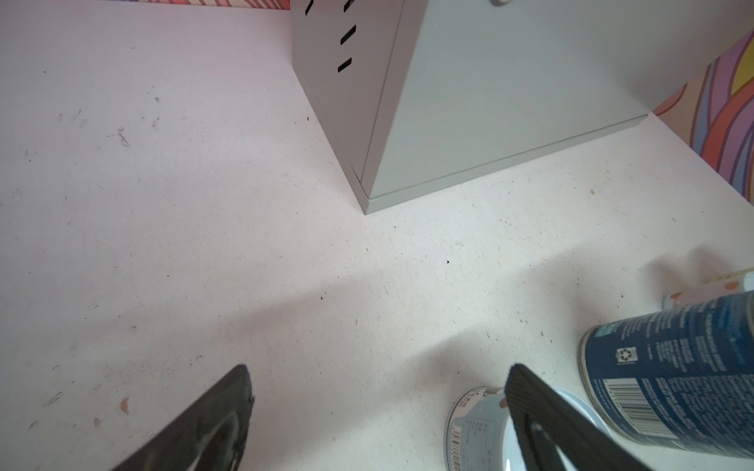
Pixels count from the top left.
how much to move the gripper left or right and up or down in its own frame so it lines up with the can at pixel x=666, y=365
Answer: Right 7.3in, down 2.4in.
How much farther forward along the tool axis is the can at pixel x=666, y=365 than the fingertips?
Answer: Approximately 2.0in.
